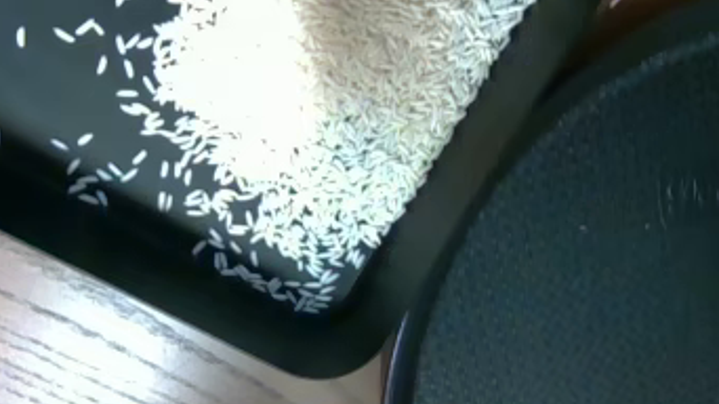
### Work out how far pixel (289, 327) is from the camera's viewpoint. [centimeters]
about 26.0 cm

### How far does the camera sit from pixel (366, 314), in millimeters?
about 257 mm

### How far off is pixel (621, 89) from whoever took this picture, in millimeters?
about 264 mm

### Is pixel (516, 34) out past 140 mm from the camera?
yes

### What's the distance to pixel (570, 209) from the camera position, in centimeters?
about 27.2 cm

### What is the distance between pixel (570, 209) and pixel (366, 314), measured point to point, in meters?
about 0.093 m

